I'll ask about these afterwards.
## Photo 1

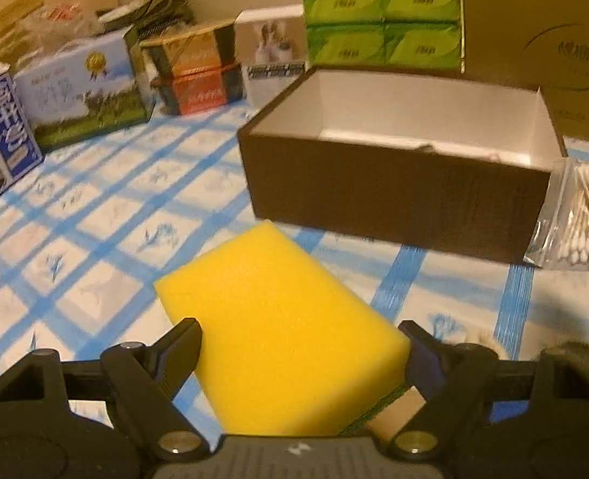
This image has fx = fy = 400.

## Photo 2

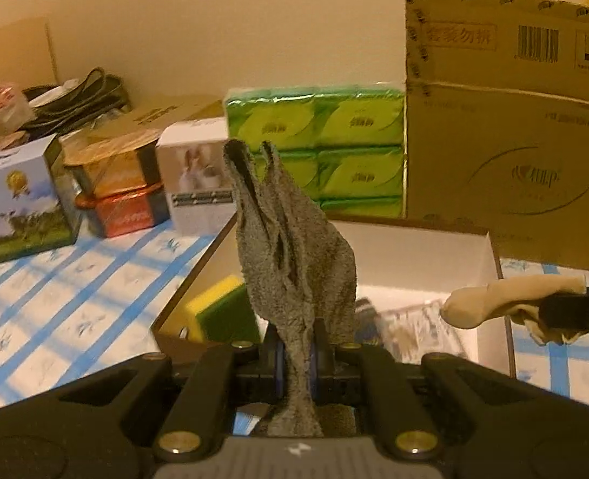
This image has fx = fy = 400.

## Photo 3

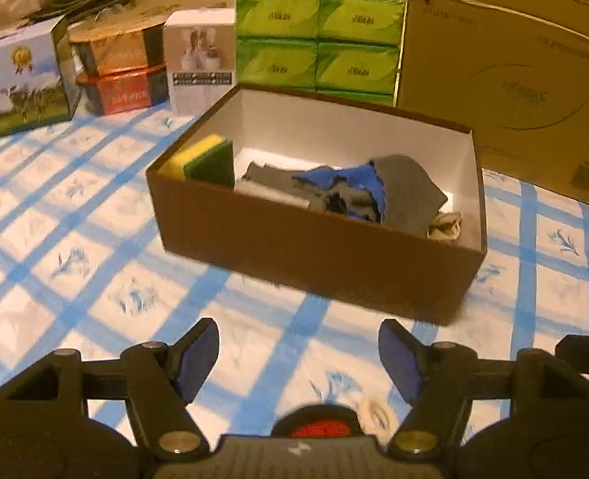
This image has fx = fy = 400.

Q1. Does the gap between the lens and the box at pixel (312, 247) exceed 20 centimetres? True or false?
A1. true

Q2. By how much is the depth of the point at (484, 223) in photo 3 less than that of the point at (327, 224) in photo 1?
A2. 9.2 centimetres

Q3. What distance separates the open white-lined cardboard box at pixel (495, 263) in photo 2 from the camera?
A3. ~41.6 centimetres

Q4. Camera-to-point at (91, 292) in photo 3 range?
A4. ~42.0 centimetres

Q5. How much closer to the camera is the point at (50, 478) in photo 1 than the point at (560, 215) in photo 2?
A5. 45.9 centimetres

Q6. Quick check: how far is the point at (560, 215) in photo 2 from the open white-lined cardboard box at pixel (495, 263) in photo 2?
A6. ~20.0 centimetres

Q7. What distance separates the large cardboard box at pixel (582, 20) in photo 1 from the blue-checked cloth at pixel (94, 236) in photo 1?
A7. ~77.4 centimetres

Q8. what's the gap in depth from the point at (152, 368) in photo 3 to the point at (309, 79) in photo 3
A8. ~52.7 centimetres

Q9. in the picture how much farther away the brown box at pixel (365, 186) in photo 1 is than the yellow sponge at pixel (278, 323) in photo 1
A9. ~25.3 centimetres

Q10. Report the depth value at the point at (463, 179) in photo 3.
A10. ~50.0 centimetres

